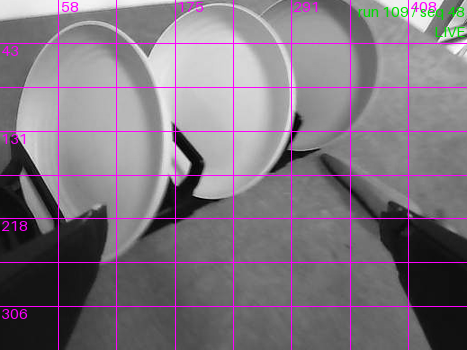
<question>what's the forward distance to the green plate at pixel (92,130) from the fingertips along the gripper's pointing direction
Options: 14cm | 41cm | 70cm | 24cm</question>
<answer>24cm</answer>
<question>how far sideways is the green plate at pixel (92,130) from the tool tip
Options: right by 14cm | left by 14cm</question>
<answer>left by 14cm</answer>
